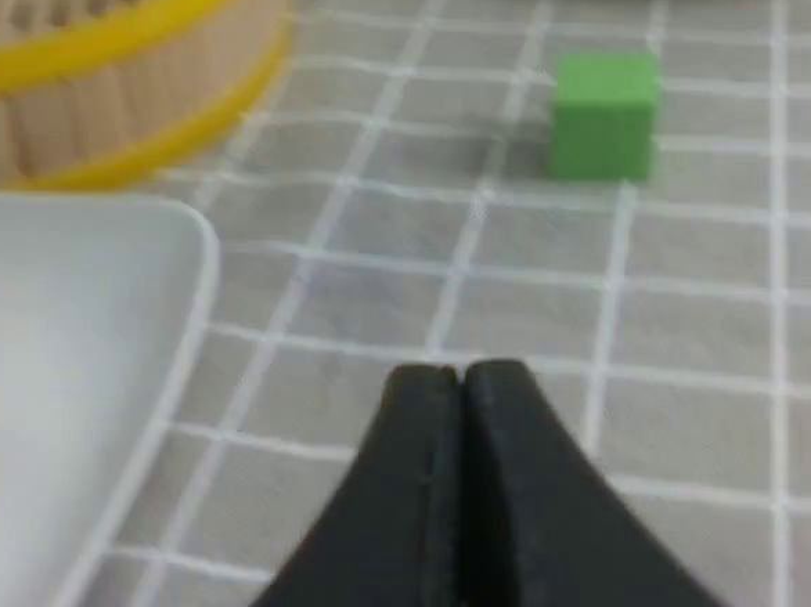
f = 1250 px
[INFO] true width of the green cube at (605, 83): 3.4 centimeters.
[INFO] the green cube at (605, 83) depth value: 42.7 centimeters.
